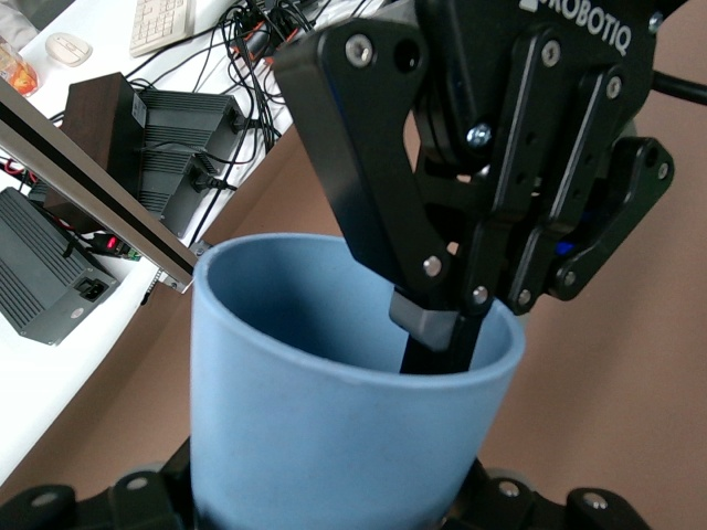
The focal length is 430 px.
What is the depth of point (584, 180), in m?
0.115
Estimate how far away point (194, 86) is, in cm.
76.5
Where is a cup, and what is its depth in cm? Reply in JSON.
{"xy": [313, 436], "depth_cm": 9.8}
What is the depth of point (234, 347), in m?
0.097
